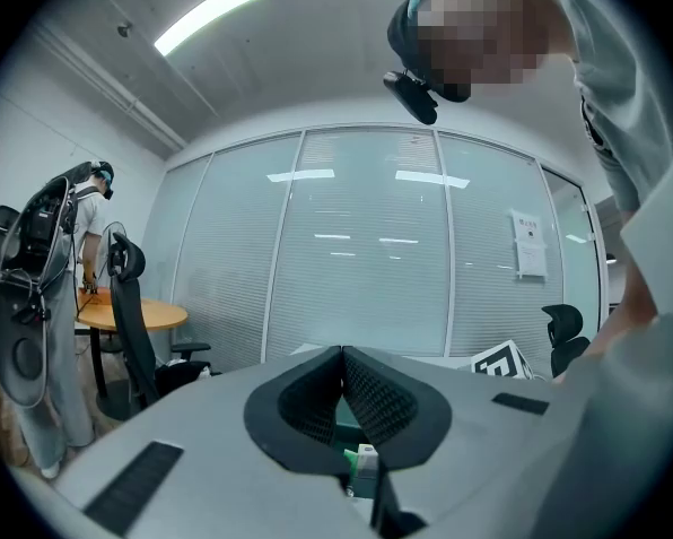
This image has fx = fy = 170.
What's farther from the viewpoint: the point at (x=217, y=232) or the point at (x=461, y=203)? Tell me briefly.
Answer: The point at (x=217, y=232), I'd say.
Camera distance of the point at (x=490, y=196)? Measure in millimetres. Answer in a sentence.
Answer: The point at (x=490, y=196) sits about 1000 mm away.
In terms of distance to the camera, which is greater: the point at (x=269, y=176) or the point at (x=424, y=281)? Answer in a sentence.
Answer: The point at (x=269, y=176) lies farther out.
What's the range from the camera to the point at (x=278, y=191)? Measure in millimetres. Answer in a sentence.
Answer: It's roughly 1271 mm from the lens.
